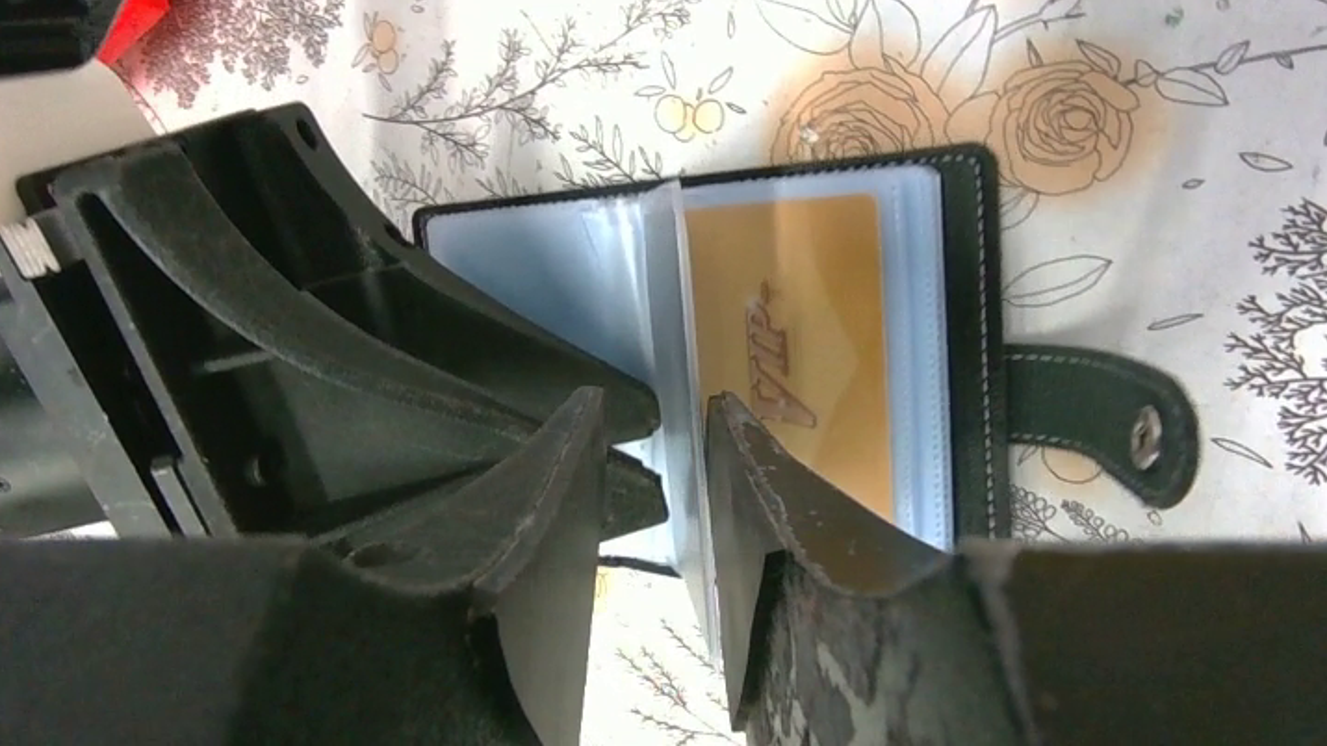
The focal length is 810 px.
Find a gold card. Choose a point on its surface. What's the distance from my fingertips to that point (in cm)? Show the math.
Where the fingertips would meet: pixel (654, 408), depth ~ 14.9 cm
Gold card: pixel (785, 255), depth ~ 18.2 cm
Ahead = object depth - fingertip depth = 18.2 - 14.9 = 3.3 cm
Right of the fingertips ~ 2.9 cm
Down from the fingertips ~ -3.1 cm
Total distance = sqrt(ahead**2 + right**2 + down**2) = sqrt(3.3**2 + 2.9**2 + (-3.1)**2) = 5.4 cm
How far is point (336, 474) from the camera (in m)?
0.16
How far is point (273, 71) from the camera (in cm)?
27.3
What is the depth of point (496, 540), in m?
0.08
